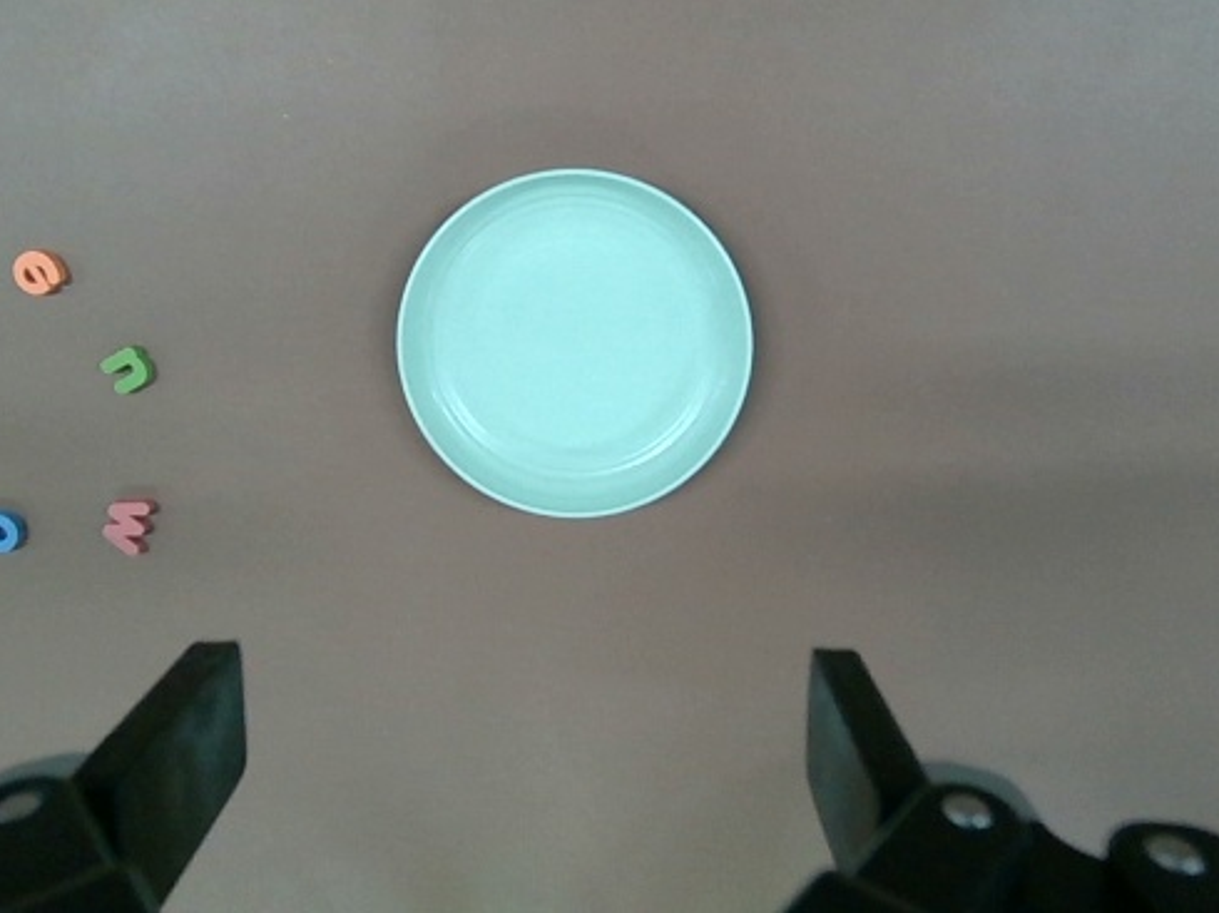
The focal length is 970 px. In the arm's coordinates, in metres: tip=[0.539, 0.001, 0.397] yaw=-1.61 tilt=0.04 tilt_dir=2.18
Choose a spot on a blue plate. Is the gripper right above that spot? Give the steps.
Blue plate: at (573, 314)
Going straight down, the gripper lands at: (596, 326)
Gap right in the image ≈ -0.013 m
Gap up in the image ≈ 0.006 m
Image right, in the arm's axes = (cos(yaw), sin(yaw)) = (cos(-1.61), sin(-1.61)) = (-0.039, -0.999)
Image up, in the arm's axes = (-sin(yaw), cos(yaw)) = (0.999, -0.039)
Move = gap right * image right + gap up * image up = -0.013 * (-0.039, -0.999) + 0.006 * (0.999, -0.039) = (0.007, 0.013) m
Target = tip + move = (0.539, 0.001) + (0.007, 0.013) = (0.546, 0.014) m
Distance to move = sqrt(0.007^2 + 0.013^2) = 0.015 m
Lined up (within 0.02 m)? 0.015 < 0.02, so yes
